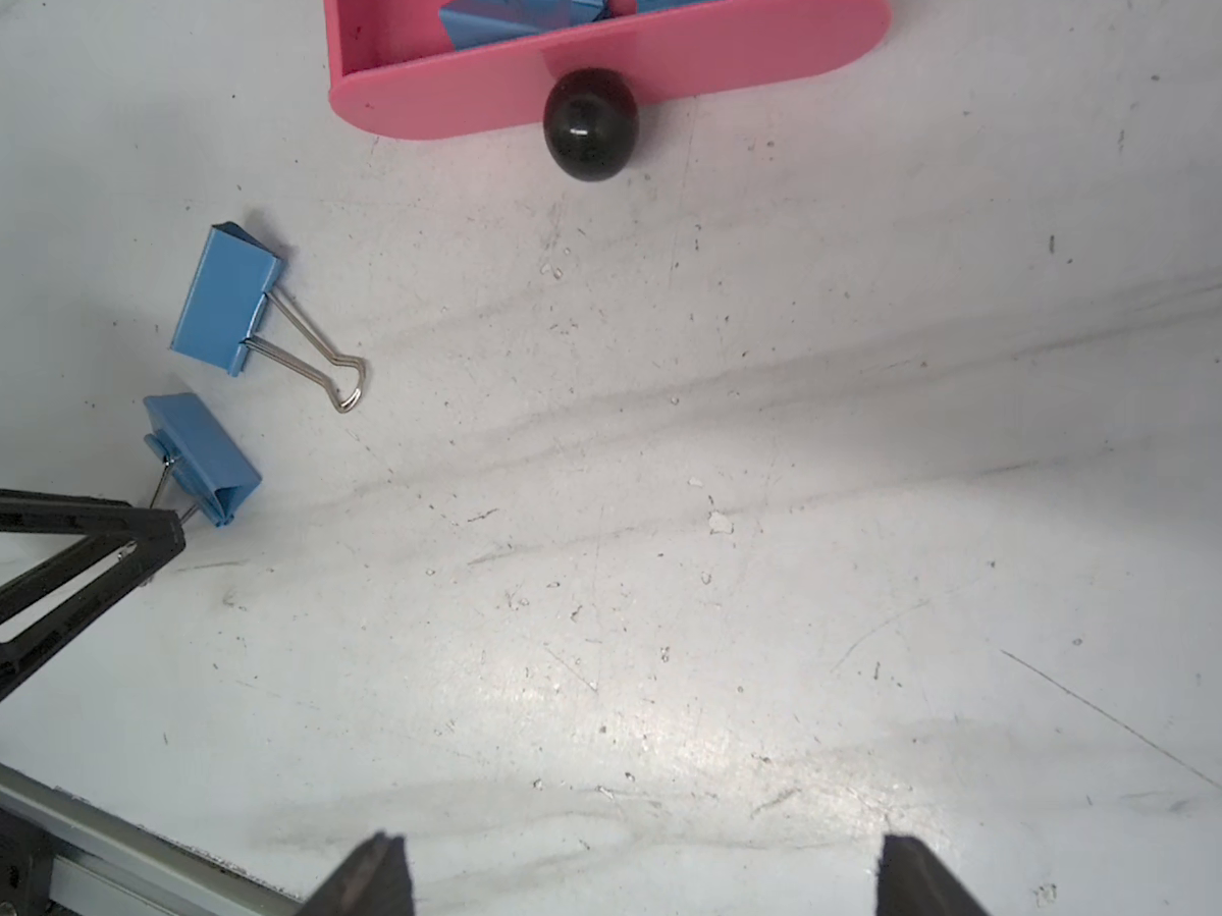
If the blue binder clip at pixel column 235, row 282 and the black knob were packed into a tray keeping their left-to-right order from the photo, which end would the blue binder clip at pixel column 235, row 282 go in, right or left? left
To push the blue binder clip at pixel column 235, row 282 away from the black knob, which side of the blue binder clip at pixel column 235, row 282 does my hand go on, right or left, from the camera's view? right
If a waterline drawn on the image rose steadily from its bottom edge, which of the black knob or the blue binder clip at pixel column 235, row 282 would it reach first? the blue binder clip
